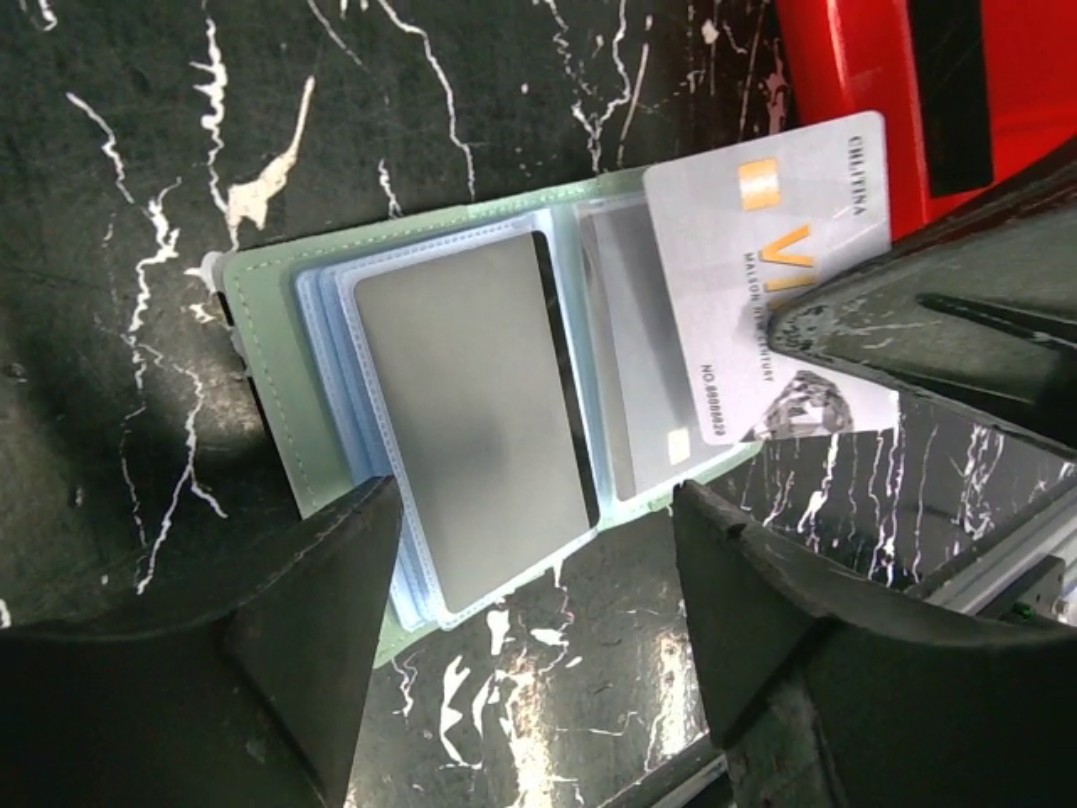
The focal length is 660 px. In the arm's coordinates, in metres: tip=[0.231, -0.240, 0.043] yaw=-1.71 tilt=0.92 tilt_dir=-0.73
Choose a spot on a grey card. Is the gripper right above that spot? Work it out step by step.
Grey card: at (455, 324)
Going straight down, the gripper lands at: (483, 475)
Gap right in the picture ≈ -0.008 m
Gap up in the picture ≈ 0.038 m
Picture right, in the arm's axes = (cos(yaw), sin(yaw)) = (cos(-1.71), sin(-1.71)) = (-0.139, -0.990)
Picture up, in the arm's axes = (-sin(yaw), cos(yaw)) = (0.990, -0.139)
Move = gap right × picture right + gap up × picture up = -0.008 × (-0.139, -0.990) + 0.038 × (0.990, -0.139) = (0.039, 0.003) m
Target = tip + move = (0.231, -0.240) + (0.039, 0.003) = (0.270, -0.237) m
Length of the move = √(0.039² + 0.003²) = 0.039 m
Lined up (within 0.02 m)? 0.039 ≥ 0.02, so no
